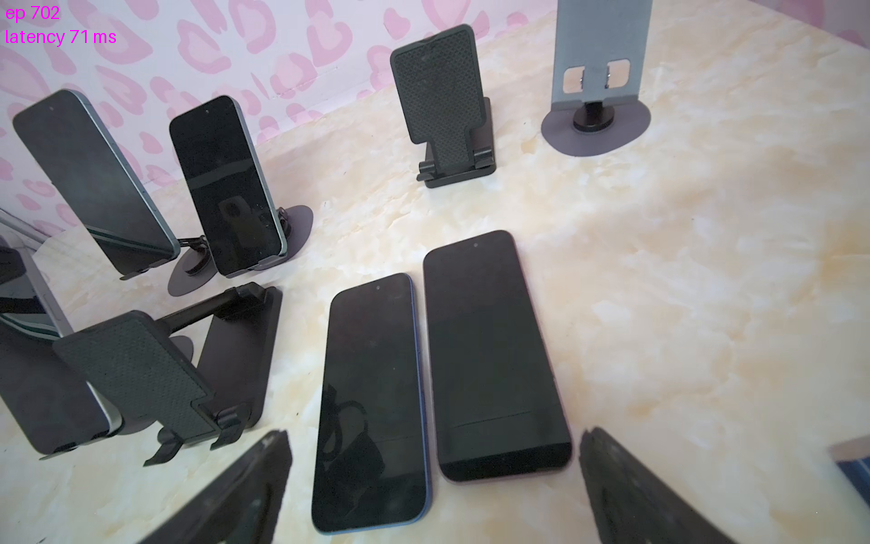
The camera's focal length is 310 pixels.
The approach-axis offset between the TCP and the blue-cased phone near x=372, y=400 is 8 cm.
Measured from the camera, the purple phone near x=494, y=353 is 19 cm away.
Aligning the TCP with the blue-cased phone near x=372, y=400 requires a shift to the left.
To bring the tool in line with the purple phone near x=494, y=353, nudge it right.
